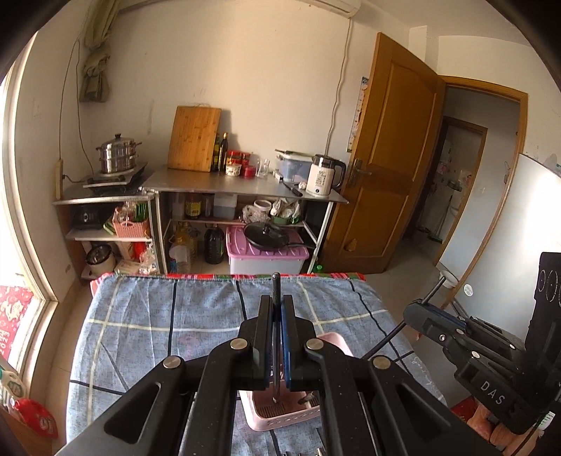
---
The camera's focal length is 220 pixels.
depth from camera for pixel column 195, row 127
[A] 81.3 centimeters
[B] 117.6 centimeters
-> B
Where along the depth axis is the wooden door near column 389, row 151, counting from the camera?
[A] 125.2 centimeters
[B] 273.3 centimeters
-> A
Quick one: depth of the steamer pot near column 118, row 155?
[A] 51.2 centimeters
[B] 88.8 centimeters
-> B
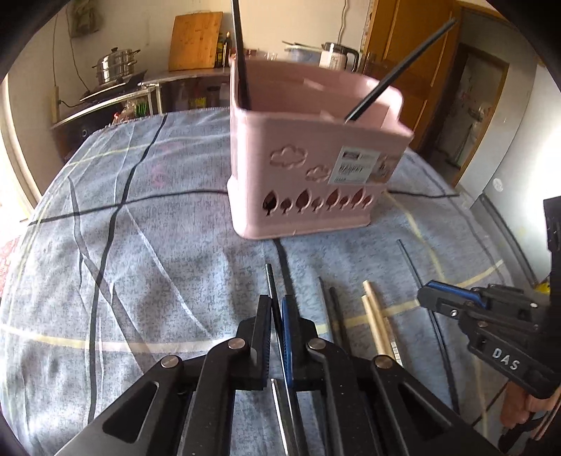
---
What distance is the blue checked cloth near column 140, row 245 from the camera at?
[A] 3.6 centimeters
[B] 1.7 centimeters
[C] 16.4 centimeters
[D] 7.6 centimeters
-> C
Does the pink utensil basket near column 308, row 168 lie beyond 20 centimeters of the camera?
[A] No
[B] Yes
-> A
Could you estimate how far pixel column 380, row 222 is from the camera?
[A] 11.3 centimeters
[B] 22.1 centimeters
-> B
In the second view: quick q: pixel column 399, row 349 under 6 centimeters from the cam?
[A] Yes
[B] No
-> B
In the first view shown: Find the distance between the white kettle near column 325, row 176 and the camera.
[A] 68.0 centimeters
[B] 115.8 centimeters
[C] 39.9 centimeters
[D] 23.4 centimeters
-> B
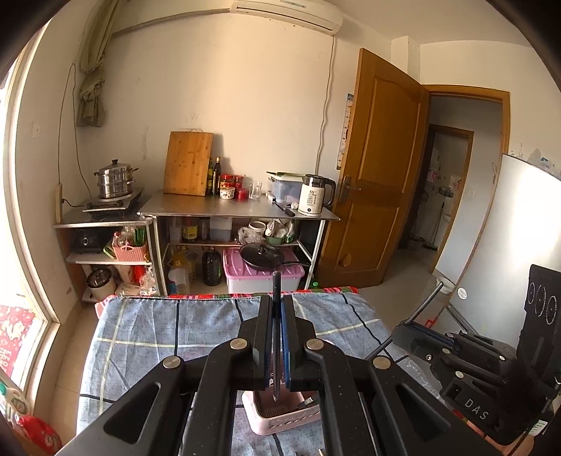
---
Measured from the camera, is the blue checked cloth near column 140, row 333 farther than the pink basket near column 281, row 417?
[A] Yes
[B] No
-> A
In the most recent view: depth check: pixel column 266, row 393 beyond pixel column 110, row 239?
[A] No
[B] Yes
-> A
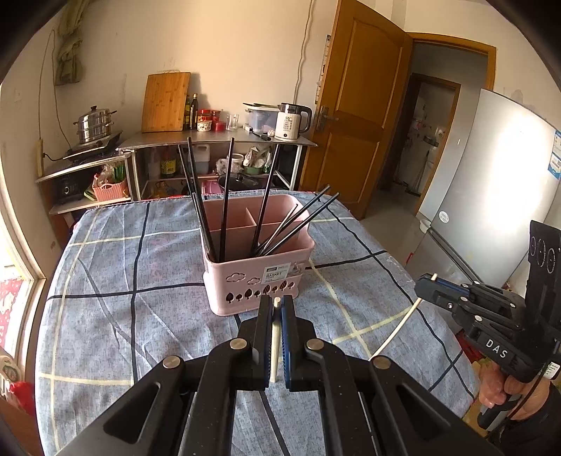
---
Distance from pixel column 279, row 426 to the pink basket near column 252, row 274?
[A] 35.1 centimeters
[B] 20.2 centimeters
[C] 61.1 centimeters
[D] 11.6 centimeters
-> B
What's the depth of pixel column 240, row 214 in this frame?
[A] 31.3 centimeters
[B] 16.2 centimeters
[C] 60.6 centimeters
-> A
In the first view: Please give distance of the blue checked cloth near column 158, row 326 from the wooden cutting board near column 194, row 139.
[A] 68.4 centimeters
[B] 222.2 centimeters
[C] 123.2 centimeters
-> C
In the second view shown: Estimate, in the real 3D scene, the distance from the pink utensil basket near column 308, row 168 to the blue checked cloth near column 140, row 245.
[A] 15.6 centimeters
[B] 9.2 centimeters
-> A
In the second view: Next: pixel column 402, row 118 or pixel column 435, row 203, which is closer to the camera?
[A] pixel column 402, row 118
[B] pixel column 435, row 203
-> B
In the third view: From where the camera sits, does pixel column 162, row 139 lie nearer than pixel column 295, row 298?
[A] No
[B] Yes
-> A
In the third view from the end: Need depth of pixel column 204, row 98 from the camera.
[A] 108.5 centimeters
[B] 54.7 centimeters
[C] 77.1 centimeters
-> A
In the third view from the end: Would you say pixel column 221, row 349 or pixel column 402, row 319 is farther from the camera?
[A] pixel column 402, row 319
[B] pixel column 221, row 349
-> A
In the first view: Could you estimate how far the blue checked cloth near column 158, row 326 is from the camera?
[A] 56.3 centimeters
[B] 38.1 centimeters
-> B
